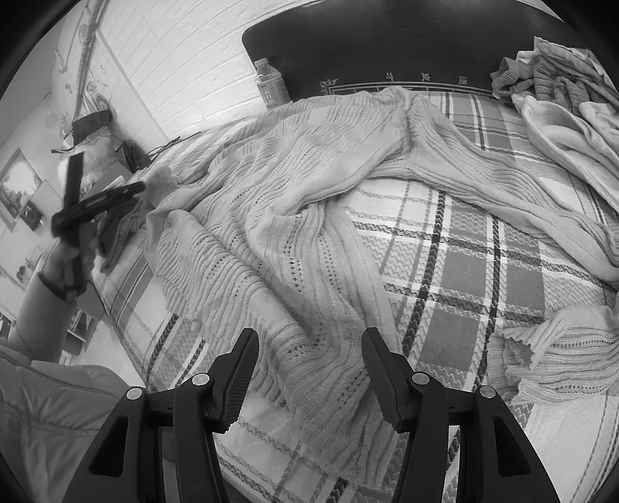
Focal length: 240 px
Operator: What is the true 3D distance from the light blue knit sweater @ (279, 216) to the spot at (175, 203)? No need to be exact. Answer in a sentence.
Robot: The actual distance between the light blue knit sweater @ (279, 216) and the spot at (175, 203) is close to 19cm.
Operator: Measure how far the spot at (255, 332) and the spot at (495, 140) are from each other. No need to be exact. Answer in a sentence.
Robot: The vector from the spot at (255, 332) to the spot at (495, 140) has a length of 33cm.
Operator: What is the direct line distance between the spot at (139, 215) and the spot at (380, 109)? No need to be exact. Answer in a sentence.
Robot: A string stretched from the spot at (139, 215) to the spot at (380, 109) would measure 47cm.
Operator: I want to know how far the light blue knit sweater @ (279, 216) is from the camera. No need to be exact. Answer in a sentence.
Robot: In camera coordinates, the light blue knit sweater @ (279, 216) has a depth of 18cm.
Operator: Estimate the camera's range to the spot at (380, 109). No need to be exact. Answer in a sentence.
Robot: Seen from the camera, the spot at (380, 109) lies at a depth of 27cm.
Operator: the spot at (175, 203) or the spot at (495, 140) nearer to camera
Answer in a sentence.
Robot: Out of the spot at (175, 203) and the spot at (495, 140), closest to the camera is the spot at (495, 140).
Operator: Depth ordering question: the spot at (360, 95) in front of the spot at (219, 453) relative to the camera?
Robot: no
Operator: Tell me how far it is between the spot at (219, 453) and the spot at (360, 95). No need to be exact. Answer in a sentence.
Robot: Between the spot at (219, 453) and the spot at (360, 95), the distance is 47cm.
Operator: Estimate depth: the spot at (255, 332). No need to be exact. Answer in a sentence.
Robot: By my estimate, the spot at (255, 332) is 11cm from the camera.
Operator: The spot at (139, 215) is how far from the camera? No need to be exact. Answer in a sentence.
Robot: The camera sees the spot at (139, 215) at a depth of 39cm.
